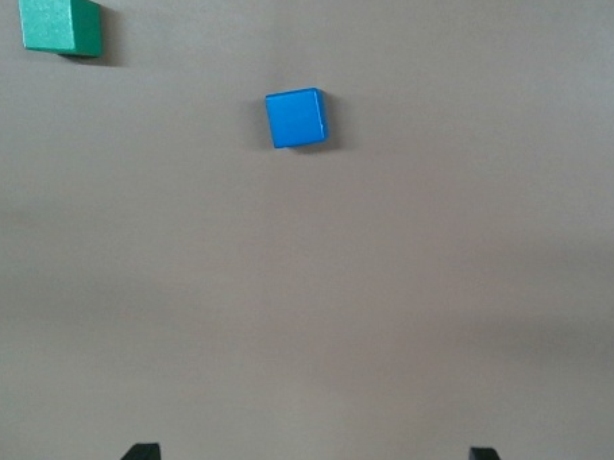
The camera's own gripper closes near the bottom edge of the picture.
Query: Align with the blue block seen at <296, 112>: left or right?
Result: left
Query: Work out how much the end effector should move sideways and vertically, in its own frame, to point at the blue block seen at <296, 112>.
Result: 4.1 centimetres left, 16.7 centimetres up
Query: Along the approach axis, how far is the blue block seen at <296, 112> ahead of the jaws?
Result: 34.1 centimetres
